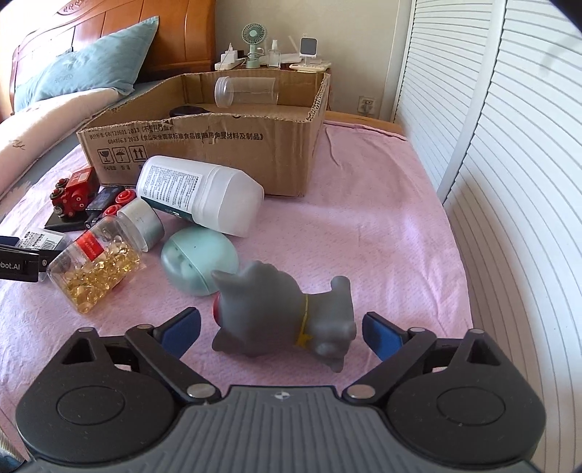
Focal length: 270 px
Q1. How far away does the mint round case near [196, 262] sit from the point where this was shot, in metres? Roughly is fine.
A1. 0.17 m from the camera.

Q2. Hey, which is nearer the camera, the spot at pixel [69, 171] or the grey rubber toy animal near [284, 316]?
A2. Should be the grey rubber toy animal near [284, 316].

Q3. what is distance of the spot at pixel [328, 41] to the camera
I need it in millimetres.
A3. 949 mm or so.

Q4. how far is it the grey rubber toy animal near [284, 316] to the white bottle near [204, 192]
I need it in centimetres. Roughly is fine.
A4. I'd say 10 cm.

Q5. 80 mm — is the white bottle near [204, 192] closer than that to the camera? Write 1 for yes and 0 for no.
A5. 0

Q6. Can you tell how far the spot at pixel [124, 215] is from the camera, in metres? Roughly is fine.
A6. 0.17 m or so.

